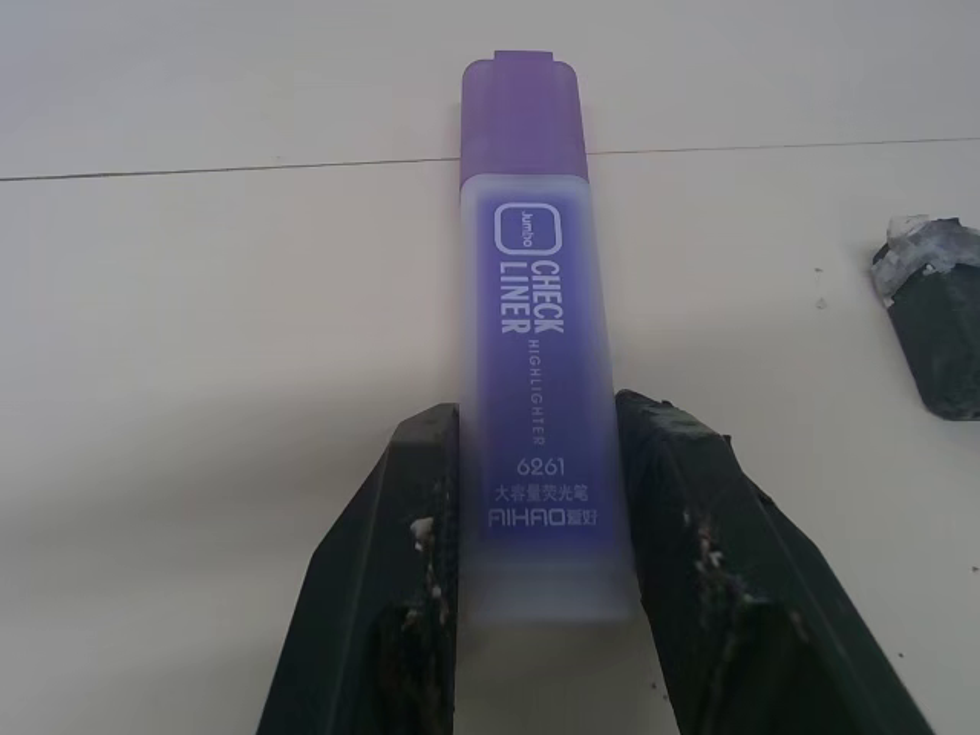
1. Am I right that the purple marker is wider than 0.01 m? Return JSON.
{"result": true}
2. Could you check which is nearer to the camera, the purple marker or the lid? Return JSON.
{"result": "purple marker"}
